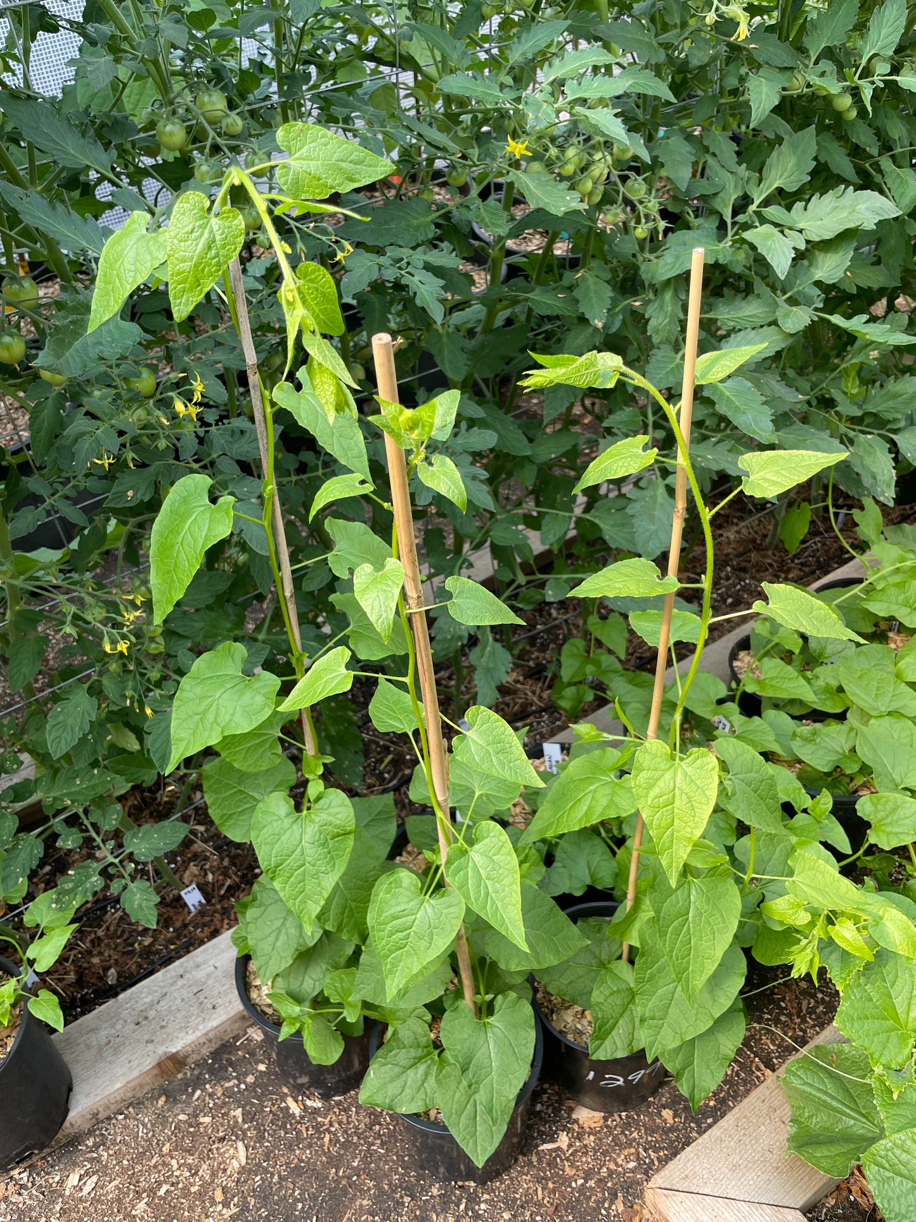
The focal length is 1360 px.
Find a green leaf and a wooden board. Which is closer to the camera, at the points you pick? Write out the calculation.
Green leaf: at (483, 1071), depth ≈ 125.2 cm
Wooden board: at (151, 1033), depth ≈ 153.7 cm
Depths: 125.2 < 153.7
Answer: green leaf
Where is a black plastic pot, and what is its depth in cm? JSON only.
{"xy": [599, 1073], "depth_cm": 138.9}
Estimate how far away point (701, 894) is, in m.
1.162
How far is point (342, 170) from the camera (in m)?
0.883
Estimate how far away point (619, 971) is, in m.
1.323
